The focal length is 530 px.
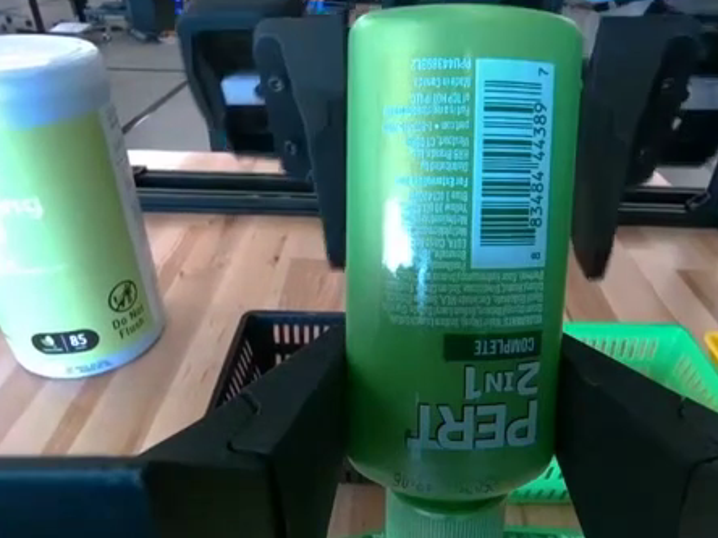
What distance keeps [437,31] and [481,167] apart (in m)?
0.02

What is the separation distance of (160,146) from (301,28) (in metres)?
3.20

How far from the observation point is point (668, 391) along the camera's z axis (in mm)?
73

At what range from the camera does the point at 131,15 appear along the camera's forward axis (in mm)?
4832

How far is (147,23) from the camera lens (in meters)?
4.87

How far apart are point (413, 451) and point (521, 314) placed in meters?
0.03

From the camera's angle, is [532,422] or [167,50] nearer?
[532,422]

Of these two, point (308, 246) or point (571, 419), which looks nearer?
point (571, 419)

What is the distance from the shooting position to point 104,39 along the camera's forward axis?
5.22 m

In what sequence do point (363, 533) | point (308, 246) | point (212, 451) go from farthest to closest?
1. point (308, 246)
2. point (363, 533)
3. point (212, 451)

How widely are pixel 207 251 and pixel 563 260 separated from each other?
1.619ft

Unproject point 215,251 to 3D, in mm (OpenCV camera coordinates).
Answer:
(-143, -18, 541)

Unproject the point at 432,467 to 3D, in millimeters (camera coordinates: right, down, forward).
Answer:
(12, 32, 84)

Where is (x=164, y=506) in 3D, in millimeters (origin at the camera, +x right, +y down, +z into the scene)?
(-13, 17, 37)

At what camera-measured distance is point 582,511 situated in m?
0.08

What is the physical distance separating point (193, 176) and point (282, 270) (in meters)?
0.21

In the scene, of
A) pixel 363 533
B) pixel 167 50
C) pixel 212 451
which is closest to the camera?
pixel 212 451

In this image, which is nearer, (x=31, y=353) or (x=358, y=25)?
(x=358, y=25)

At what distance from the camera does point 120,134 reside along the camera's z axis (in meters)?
0.35

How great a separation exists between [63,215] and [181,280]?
174 millimetres

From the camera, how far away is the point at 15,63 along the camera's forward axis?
29.3cm

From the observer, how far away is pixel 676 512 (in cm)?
5.9

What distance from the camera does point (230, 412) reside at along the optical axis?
0.07 m
